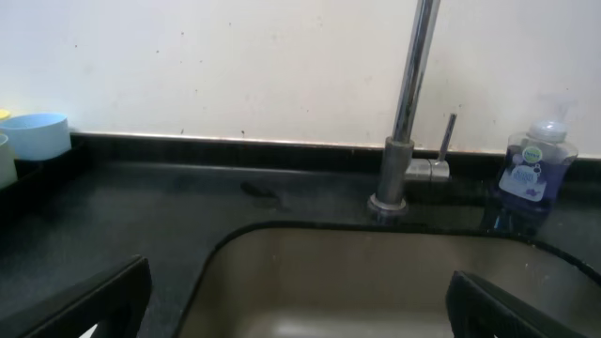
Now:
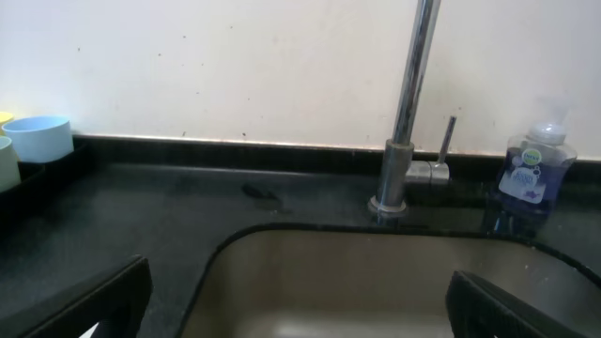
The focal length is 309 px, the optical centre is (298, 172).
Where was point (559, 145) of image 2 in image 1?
[560, 142]
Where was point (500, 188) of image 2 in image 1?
[501, 186]
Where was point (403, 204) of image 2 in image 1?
[403, 202]
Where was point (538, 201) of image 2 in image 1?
[538, 199]
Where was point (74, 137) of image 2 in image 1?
[72, 135]
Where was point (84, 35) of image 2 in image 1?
[81, 31]
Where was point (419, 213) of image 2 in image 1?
[419, 211]
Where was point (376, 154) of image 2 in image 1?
[375, 152]
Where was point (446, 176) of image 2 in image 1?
[446, 175]
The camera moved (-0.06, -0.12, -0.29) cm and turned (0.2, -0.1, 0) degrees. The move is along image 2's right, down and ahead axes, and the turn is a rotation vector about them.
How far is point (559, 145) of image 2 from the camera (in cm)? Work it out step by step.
Same point in image 1: (560, 142)
Lens distortion: small
Corrected for the turn = (560, 142) rotated by (-0.2, 0.1, 0) degrees = (561, 143)
Parallax in x = 561 − 559 = 2 px, too small to triangulate
Estimated depth ≈ 43.9 cm
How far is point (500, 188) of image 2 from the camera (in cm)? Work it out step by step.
Same point in image 1: (501, 186)
Lens distortion: small
Corrected for the turn = (501, 186) rotated by (-0.2, 0.1, 0) degrees = (502, 187)
Parallax in x = 502 − 500 = 2 px, too small to triangulate
Estimated depth ≈ 47.7 cm
